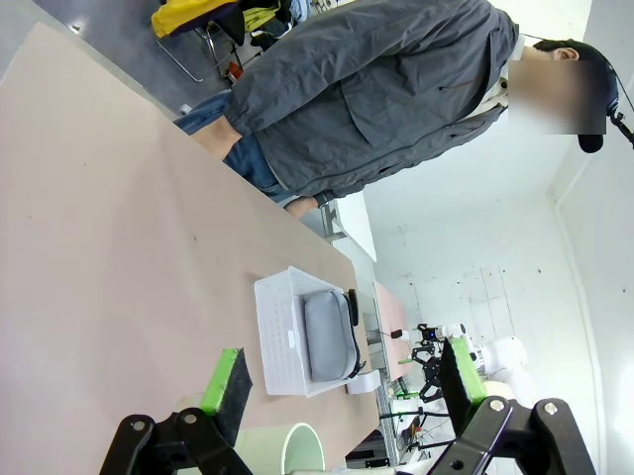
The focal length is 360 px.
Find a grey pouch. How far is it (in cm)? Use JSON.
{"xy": [331, 317], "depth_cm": 71.9}
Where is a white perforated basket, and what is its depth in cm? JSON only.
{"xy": [280, 292], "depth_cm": 57.4}
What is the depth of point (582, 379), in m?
2.647
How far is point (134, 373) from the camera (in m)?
0.320
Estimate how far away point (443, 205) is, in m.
3.645
